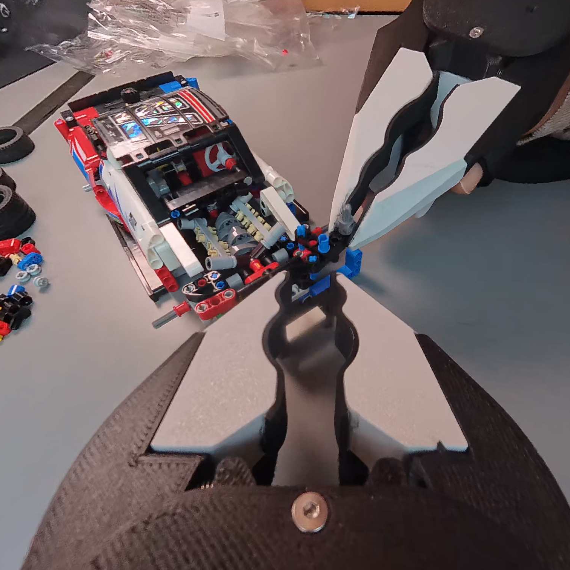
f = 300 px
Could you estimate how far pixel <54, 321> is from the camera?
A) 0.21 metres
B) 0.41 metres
A
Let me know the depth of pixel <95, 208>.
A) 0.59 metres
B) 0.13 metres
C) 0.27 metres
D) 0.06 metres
C
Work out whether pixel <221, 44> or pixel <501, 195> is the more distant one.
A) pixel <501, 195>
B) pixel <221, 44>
B
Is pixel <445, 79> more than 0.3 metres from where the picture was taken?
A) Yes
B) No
B
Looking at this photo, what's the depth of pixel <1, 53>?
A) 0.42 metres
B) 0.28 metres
A
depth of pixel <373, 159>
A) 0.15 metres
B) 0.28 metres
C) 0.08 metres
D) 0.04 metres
A
